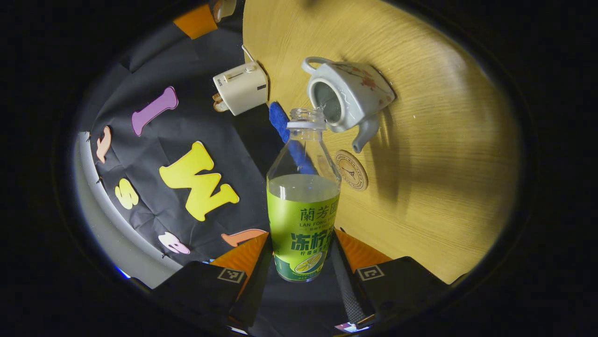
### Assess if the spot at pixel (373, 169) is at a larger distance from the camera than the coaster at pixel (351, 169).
No

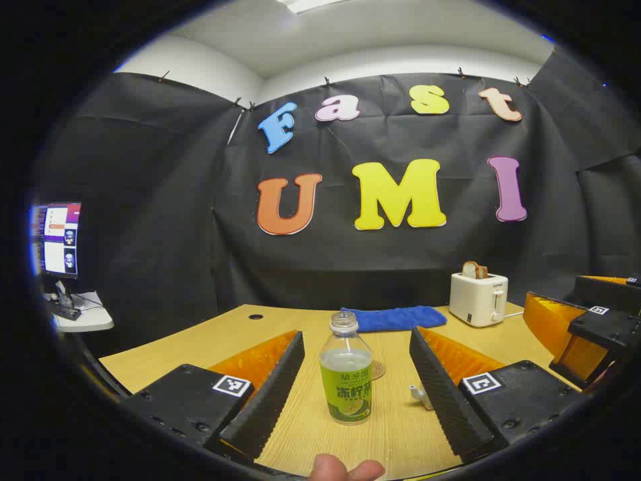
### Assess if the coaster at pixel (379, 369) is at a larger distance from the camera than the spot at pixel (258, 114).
No

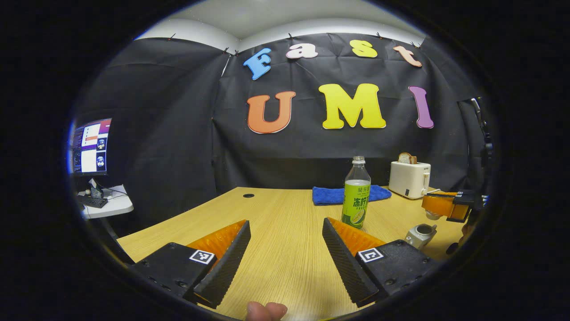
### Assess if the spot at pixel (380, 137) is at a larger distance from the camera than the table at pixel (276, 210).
Yes

